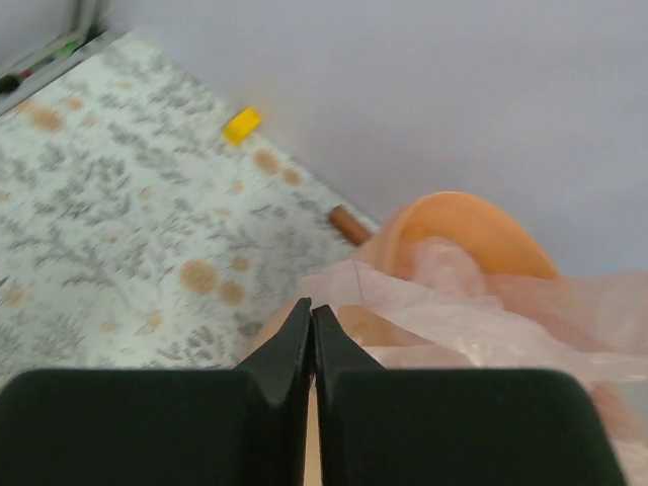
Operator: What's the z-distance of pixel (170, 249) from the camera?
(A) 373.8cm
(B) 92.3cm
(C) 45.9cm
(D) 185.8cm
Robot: (C) 45.9cm
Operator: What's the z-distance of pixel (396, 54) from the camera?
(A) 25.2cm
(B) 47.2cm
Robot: (B) 47.2cm
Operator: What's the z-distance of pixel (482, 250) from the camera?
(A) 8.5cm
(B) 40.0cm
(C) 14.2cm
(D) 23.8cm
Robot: (B) 40.0cm
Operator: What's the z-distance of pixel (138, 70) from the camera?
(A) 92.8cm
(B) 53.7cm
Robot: (B) 53.7cm
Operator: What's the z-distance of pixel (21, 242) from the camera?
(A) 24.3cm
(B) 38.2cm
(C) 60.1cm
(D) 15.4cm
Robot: (B) 38.2cm
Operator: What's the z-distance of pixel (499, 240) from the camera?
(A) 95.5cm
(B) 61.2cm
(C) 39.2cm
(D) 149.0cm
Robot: (C) 39.2cm
